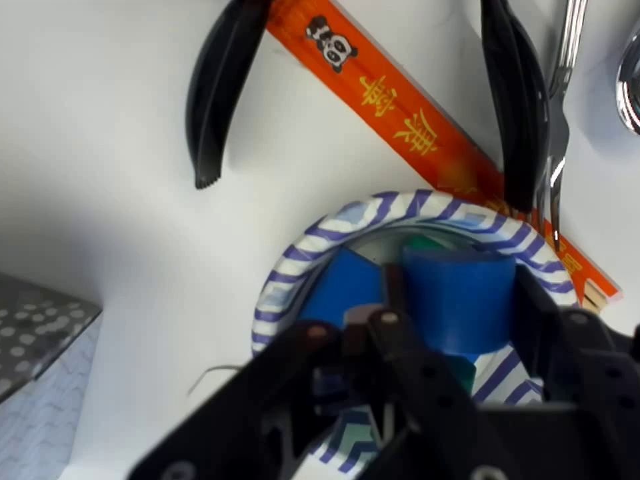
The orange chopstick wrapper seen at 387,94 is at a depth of 22 cm.
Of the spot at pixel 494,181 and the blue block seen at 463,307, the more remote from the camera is the spot at pixel 494,181.
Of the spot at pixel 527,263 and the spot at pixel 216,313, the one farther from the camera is the spot at pixel 216,313.
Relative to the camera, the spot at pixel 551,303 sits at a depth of 13 cm.
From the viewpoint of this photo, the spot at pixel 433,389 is 9 cm away.
